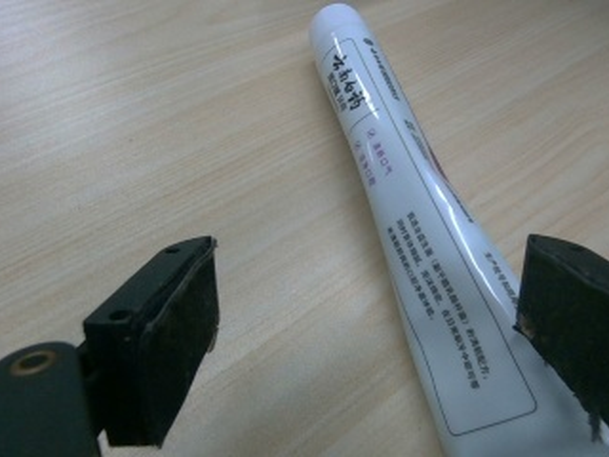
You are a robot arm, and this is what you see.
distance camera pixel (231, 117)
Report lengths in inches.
7.3
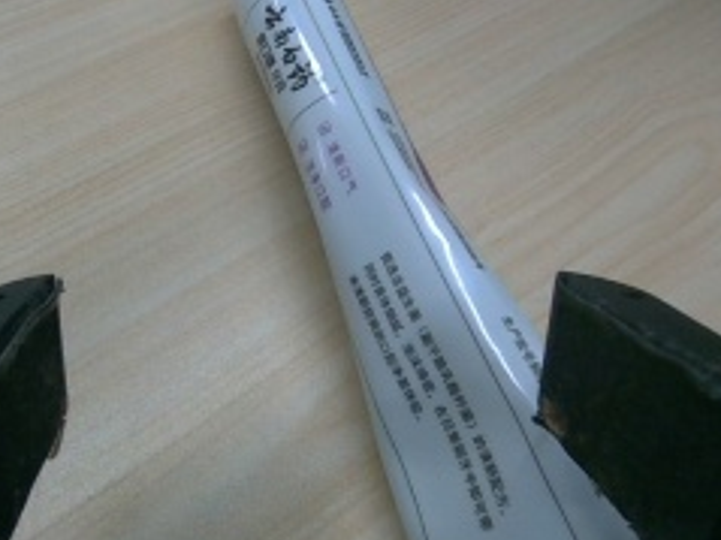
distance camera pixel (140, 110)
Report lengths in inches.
7.0
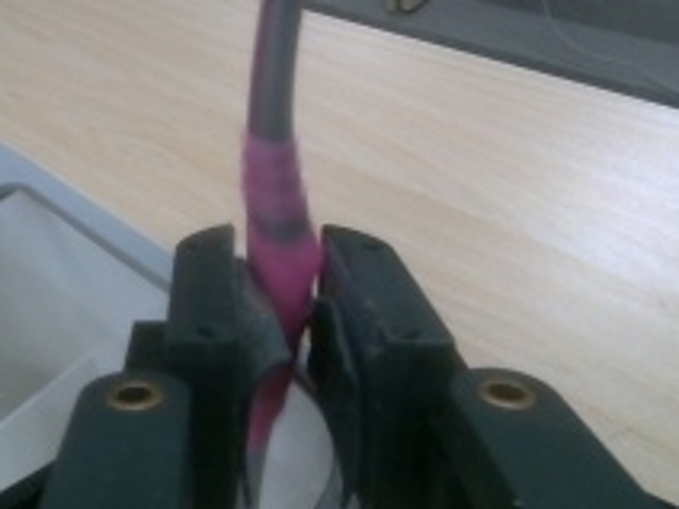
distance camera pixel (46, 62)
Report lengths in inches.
16.1
